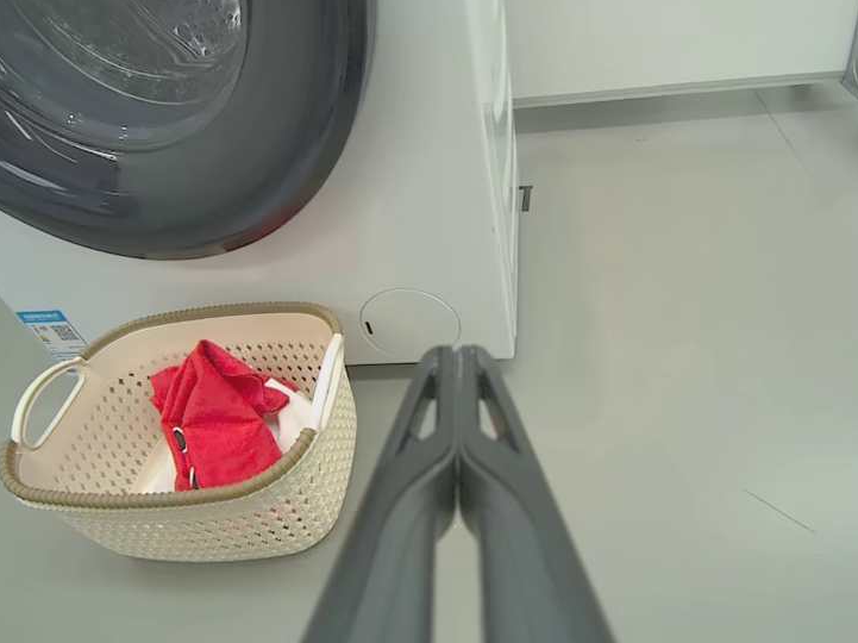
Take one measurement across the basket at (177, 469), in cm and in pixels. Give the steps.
True size ~ 25.0 cm
Edge pixels: (177, 312), (177, 560)
Size in pixels = 560 - 312 = 248 px
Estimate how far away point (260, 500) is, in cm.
46.3
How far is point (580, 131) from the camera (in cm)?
110.3
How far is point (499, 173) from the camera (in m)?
0.59
